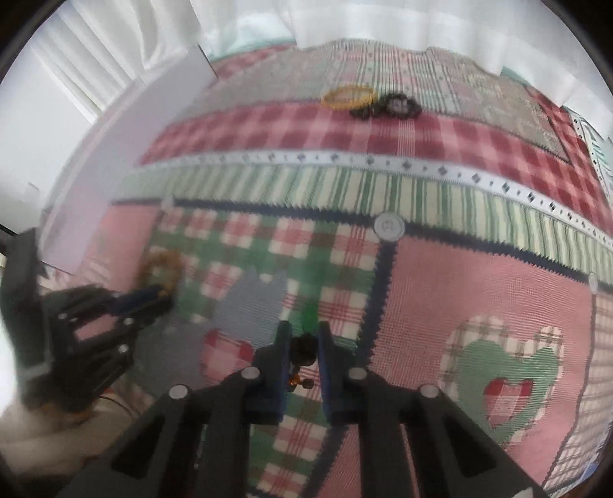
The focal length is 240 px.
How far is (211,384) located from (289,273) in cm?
10.9

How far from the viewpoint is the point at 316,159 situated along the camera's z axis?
8.01 inches

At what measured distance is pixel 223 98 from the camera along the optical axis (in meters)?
0.303

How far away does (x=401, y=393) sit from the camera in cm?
6.4

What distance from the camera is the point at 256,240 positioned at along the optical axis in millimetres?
190

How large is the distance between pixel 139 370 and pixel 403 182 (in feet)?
0.979

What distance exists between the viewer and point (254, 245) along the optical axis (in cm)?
18.9

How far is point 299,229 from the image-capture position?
0.598ft

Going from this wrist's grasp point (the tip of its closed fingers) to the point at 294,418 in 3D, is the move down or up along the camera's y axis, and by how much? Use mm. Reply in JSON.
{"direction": "down", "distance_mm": 69}

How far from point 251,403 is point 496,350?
0.159 m

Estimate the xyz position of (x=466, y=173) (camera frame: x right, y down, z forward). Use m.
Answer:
(0.145, -0.080, 0.159)

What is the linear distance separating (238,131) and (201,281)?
190 mm

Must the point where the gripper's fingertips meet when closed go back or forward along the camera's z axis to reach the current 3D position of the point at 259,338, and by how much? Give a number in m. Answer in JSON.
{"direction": "forward", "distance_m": 0.034}

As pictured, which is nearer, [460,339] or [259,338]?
[460,339]

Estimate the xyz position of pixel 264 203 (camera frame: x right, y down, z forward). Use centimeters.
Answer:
(-3.3, -5.3, 20.1)

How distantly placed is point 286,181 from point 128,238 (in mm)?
221

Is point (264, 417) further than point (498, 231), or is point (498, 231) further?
point (498, 231)

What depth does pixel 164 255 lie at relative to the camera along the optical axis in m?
0.215

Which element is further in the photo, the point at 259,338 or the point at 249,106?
the point at 249,106

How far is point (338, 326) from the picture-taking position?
0.151 metres

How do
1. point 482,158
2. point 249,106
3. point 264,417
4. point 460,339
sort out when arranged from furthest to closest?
point 249,106, point 482,158, point 460,339, point 264,417

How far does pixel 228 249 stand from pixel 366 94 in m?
0.241

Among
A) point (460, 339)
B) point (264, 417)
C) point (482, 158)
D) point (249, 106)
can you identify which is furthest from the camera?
point (249, 106)

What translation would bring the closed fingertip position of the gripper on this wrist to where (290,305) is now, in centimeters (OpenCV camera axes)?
(-1.0, -0.7, 3.5)

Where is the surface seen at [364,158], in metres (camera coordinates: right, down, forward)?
(0.056, -0.094, 0.190)

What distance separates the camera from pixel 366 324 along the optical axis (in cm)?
14.7

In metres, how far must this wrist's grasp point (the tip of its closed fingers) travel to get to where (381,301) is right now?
0.056
